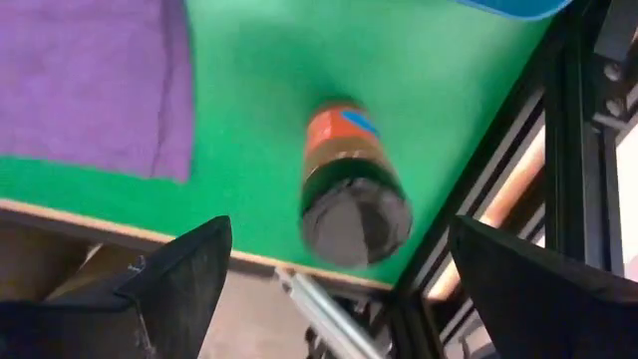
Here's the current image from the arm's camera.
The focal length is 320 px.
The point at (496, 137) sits 21.7 cm from the camera.
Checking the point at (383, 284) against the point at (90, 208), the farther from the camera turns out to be the point at (383, 284).
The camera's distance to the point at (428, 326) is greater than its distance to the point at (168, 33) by 6.9 cm.
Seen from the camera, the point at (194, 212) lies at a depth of 26.2 cm.
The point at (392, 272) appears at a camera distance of 29.6 cm.
